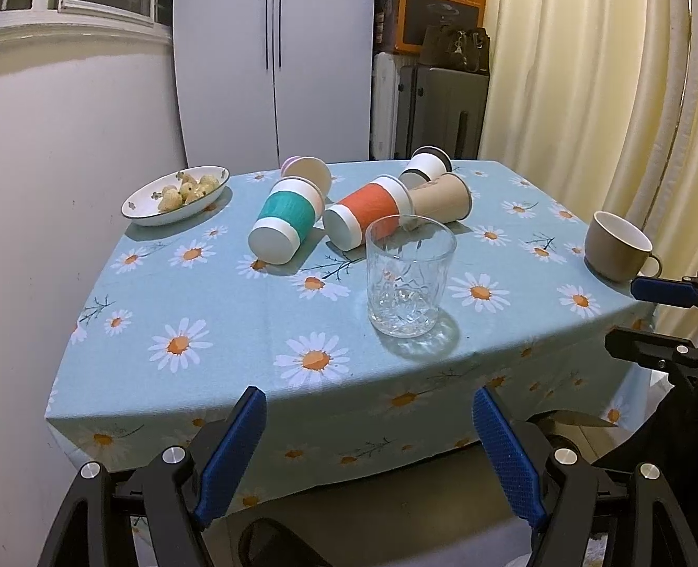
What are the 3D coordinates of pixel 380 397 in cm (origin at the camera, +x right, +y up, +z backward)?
(2.7, -9.8, -26.4)

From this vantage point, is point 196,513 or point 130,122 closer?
point 196,513

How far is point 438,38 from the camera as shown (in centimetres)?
104.4

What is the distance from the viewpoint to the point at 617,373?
0.37m

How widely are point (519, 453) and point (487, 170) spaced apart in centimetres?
70.1

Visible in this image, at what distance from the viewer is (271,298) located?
32.1cm

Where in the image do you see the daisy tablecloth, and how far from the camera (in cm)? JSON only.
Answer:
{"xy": [203, 318], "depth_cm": 30.0}

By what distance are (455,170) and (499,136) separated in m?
0.83

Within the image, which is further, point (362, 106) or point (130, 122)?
point (362, 106)

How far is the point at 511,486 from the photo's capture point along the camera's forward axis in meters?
0.07

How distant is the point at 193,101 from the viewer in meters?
1.33

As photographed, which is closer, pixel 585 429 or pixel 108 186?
pixel 585 429

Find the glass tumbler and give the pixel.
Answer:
[408, 276]

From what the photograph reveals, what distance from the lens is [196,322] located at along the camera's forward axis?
0.967ft

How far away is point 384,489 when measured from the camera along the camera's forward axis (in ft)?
1.72

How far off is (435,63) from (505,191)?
950 mm

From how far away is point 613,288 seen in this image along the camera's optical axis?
0.33 metres

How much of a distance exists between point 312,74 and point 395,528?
1813 millimetres

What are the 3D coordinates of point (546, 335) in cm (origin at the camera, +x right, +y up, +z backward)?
(19.8, -5.0, -27.9)
